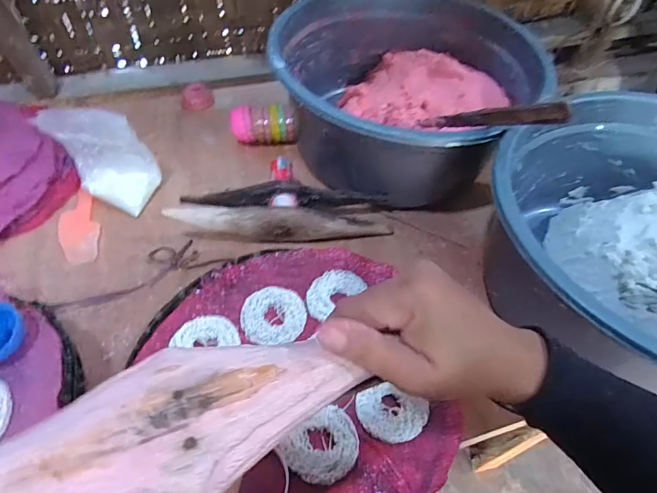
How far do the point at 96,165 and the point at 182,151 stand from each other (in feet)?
0.463

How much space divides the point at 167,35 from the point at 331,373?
0.965 metres

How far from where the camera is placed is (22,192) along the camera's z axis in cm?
62.1

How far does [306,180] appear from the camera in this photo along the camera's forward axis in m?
0.710

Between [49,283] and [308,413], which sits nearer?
[308,413]

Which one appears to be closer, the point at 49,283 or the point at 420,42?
the point at 49,283

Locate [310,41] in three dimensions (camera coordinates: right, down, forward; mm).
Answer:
(-32, -354, 738)

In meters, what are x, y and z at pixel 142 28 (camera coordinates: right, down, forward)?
(-0.402, -0.469, 0.914)

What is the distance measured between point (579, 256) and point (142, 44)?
95.2 centimetres

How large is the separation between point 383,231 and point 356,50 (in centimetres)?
40.5

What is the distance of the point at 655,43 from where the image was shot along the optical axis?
121.8 centimetres

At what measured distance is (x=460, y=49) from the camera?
78.6cm

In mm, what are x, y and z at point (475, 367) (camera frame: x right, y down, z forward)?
(75, 62, 211)

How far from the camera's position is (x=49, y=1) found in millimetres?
831

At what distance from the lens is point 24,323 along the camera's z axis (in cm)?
40.8

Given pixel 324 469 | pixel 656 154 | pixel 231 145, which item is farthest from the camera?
pixel 231 145

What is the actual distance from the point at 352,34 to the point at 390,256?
448 millimetres

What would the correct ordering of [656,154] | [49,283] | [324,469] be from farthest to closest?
1. [656,154]
2. [49,283]
3. [324,469]

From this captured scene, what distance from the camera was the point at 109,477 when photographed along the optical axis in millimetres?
158

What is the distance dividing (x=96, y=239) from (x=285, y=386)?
1.656 ft

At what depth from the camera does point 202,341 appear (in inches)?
19.18

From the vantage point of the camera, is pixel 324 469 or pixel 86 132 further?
pixel 86 132

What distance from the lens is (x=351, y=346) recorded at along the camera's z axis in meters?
0.202
